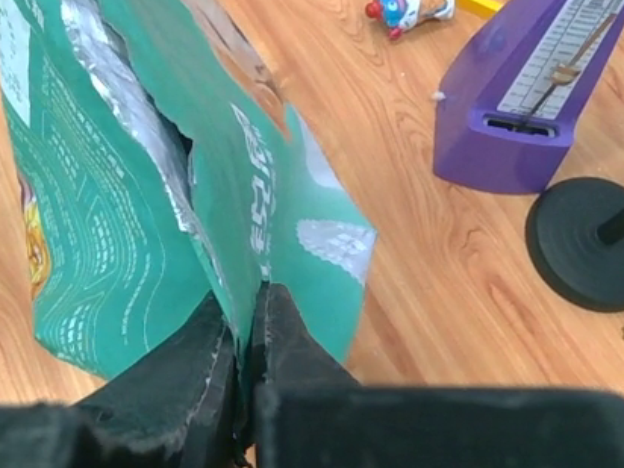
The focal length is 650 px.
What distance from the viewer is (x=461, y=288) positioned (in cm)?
49.8

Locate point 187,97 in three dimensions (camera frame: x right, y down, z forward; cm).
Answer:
(-2.7, -2.9, 13.6)

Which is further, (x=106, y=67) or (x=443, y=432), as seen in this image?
(x=106, y=67)

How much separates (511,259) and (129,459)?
1.631 ft

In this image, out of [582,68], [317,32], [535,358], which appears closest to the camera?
[582,68]

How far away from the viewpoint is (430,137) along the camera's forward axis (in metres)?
0.545

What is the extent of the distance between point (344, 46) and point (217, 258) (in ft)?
1.577

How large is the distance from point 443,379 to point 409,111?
0.223m

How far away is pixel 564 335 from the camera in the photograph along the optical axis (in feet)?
1.623

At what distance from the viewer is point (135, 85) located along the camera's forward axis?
12.3 cm

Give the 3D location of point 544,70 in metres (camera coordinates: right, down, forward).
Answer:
(0.154, -0.109, 0.436)

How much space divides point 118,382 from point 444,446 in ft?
0.206

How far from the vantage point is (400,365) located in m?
0.470

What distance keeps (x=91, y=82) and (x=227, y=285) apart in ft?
0.156

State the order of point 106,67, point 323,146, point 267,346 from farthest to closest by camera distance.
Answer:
point 323,146
point 106,67
point 267,346

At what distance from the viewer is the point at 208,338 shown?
10.3 cm

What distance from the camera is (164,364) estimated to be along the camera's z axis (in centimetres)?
9.3

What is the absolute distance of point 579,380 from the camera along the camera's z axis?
0.483 metres

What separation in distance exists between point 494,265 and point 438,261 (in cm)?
4.4

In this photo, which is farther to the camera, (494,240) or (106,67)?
(494,240)

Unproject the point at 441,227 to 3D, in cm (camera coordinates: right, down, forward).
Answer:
(10.0, -0.5, 51.5)

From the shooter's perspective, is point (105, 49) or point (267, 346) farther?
point (105, 49)

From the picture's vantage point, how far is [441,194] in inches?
20.70
